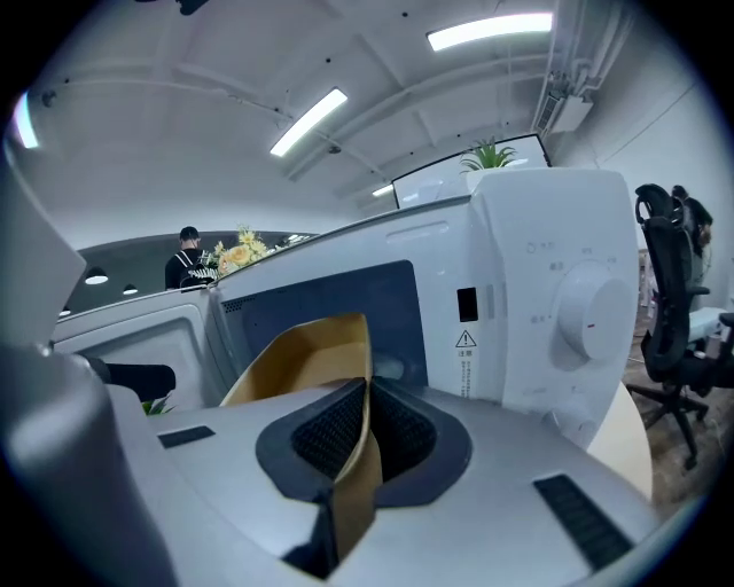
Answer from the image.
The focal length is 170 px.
> For the spot at [342, 213] and the spot at [437, 175], whose distance to the camera is larger?
the spot at [342, 213]
> Has the spot at [497, 243] got more than 52 mm of space between it and the camera?
yes
> Tell me the distance from the viewpoint to the spot at [350, 218].
about 4826 mm
> Which lies at a shorter distance from the camera: the spot at [452, 267] or the spot at [224, 208]?
the spot at [452, 267]
